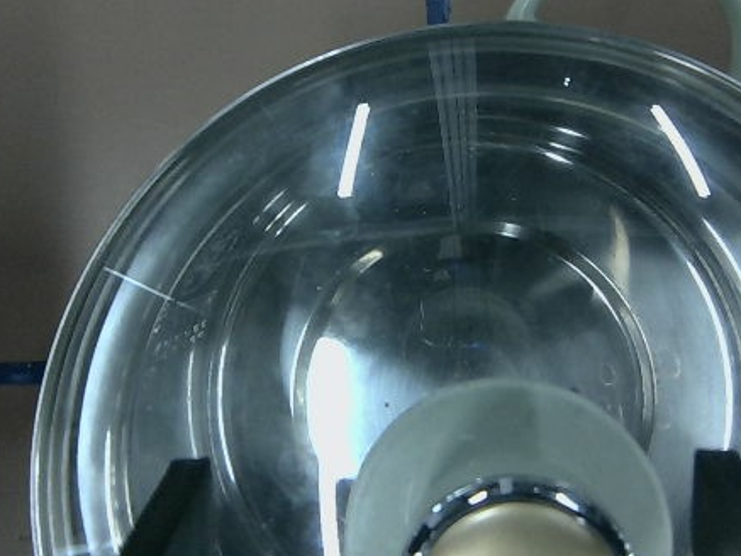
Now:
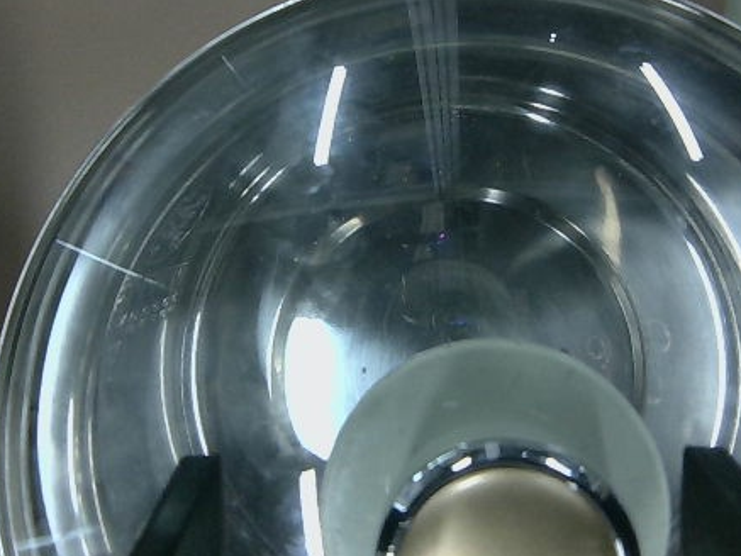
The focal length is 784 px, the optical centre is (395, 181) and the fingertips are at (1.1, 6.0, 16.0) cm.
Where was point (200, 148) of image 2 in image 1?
[234, 188]
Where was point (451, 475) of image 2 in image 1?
[468, 508]
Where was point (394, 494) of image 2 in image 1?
[414, 522]
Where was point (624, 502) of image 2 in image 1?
[628, 535]
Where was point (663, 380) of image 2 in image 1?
[672, 407]
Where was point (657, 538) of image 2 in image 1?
out of view
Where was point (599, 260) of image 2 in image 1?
[611, 292]
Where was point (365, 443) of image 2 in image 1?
[386, 474]
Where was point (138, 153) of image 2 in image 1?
[177, 193]
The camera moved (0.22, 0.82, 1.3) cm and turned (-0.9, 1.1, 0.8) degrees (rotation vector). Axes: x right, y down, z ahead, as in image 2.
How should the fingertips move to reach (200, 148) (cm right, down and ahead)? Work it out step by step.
In image 1: (234, 188)
Lens distortion: small
With the camera's turn undone = (234, 188) rotated by (0.9, -1.1, -0.8) degrees = (218, 178)
Disparity in y = 178 − 148 = 30 px
Pixels from centre = 178 − 181 = -3 px
Depth = (focal length × move down − pixels from centre × move ahead) / disparity = (784 × 0.82 − (-3) × 1.3) / 30 = (642.88 − (-3.9)) / 30 = 646.78 / 30 = 21.6 cm
Right of the camera = (x − centre x) × depth / focal length = (200 − 395) × 21.6 / 784 = -5.4 cm
Down from the camera = (y − centre y) × depth / focal length = (148 − 181) × 21.6 / 784 = -0.9 cm
From the fingertips = (right, down, depth) − fingertips = (-5.4, -0.9, 21.6) − (1.1, 6.0, 16.0) = (-6.5, -6.9, 5.6) cm
Would the fingertips close on that exact spot? no
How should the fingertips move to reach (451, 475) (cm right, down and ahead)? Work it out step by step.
In image 1: (468, 508)
Lens distortion: small
With the camera's turn undone = (468, 508) rotated by (0.9, -1.1, -0.8) degrees = (457, 492)
Disparity in y = 492 − 475 = 17 px
Pixels from centre = 492 − 181 = 311 px
Depth = (focal length × move down − pixels from centre × move ahead) / disparity = (784 × 0.82 − 311 × 1.3) / 17 = (642.88 − 404.3) / 17 = 238.58 / 17 = 14.0 cm
Right of the camera = (x − centre x) × depth / focal length = (451 − 395) × 14.0 / 784 = 1.0 cm
Down from the camera = (y − centre y) × depth / focal length = (475 − 181) × 14.0 / 784 = 5.2 cm
From the fingertips = (right, down, depth) − fingertips = (1.0, 5.2, 14.0) − (1.1, 6.0, 16.0) = (-0.1, -0.8, -2.0) cm
Would the fingertips close on that exact spot? yes
